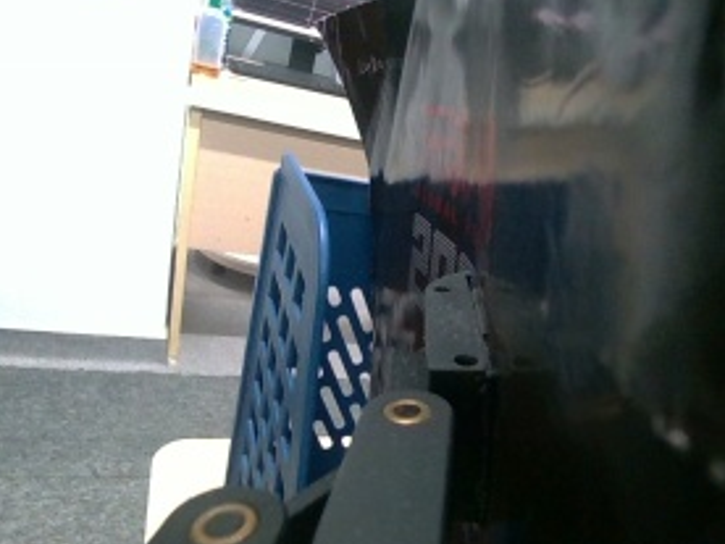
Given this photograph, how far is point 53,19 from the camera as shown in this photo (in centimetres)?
119.4

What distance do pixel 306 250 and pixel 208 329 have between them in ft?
5.37

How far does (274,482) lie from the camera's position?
18.0 centimetres

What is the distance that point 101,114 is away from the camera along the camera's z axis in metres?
1.28

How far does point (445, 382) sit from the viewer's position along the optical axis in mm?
84

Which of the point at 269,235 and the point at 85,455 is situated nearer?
the point at 269,235

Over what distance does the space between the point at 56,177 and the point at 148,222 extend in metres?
0.20

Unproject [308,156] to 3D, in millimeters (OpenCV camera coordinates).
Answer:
(-128, -284, 1435)

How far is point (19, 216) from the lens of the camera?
1.33 m

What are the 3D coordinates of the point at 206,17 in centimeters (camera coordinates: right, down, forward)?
(-33.7, -55.7, 129.9)

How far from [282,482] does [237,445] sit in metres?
0.08

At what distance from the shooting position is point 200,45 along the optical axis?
4.323 ft

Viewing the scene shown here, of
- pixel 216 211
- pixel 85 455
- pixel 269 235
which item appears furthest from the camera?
pixel 216 211

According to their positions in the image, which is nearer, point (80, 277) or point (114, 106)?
point (114, 106)

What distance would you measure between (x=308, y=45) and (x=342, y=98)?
0.29 m

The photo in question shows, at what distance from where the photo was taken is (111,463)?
3.934 feet

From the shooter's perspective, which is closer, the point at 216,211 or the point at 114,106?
the point at 114,106

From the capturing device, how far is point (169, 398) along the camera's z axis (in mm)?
1418

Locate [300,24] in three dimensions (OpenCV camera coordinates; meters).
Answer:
(-0.171, -0.706, 1.670)

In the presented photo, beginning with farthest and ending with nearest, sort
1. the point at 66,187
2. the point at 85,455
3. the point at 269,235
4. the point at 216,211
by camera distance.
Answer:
the point at 216,211, the point at 66,187, the point at 85,455, the point at 269,235

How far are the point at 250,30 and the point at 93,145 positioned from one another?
689 mm

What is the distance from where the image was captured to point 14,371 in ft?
4.57

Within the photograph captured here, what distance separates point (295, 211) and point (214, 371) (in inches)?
57.52
